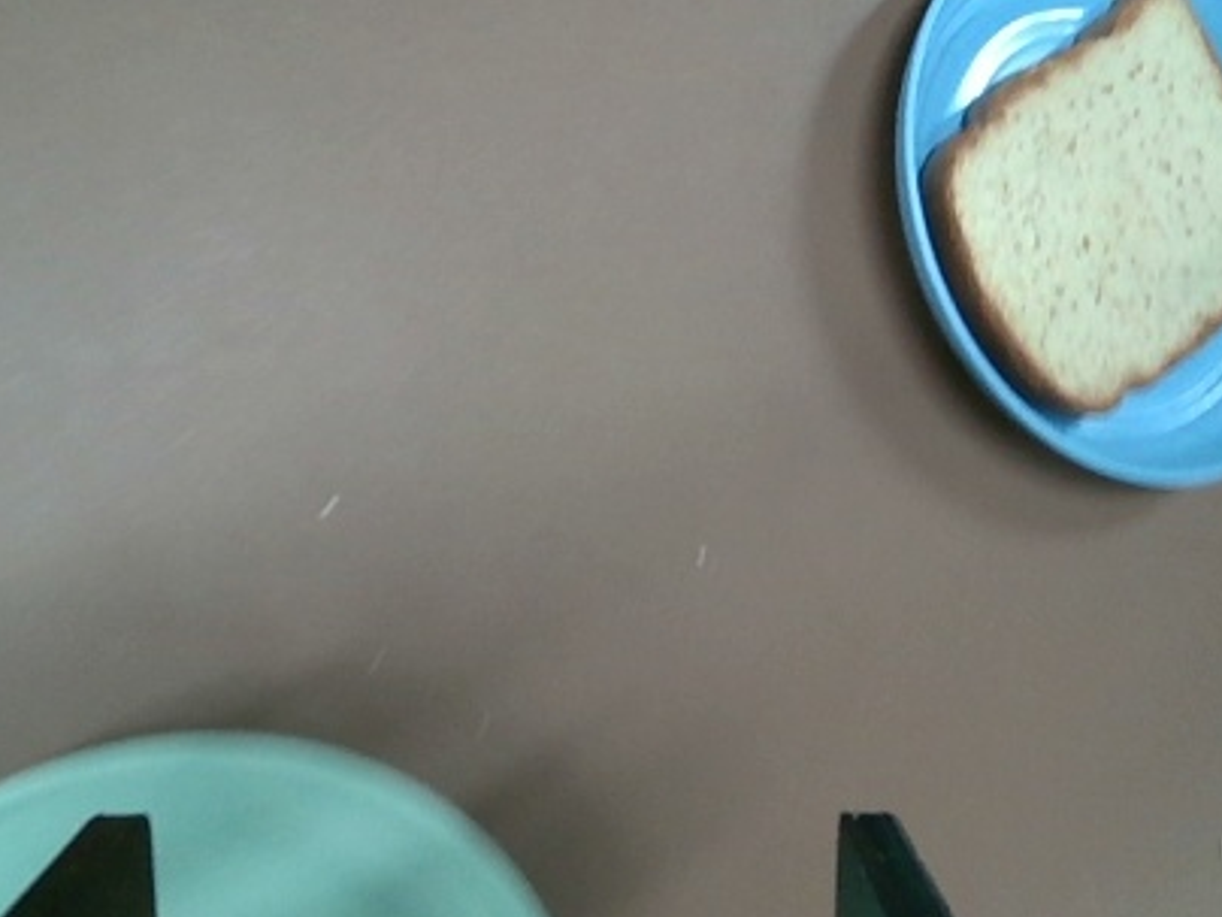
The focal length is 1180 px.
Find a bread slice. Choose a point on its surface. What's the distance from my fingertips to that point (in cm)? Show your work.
Where the fingertips would meet: pixel (499, 840), depth ≈ 16.4 cm
Bread slice: pixel (1117, 204), depth ≈ 37.0 cm
Forward = object depth - fingertip depth = 37.0 - 16.4 = 20.6 cm
Right of the fingertips ≈ 18.3 cm
Down from the fingertips ≈ -12.3 cm
Distance = sqrt(forward^2 + right^2 + down^2) = sqrt(20.6^2 + 18.3^2 + (-12.3)^2) = 30.2 cm
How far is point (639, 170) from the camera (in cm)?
35.5
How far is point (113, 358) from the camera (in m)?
0.30
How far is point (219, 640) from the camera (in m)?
0.30
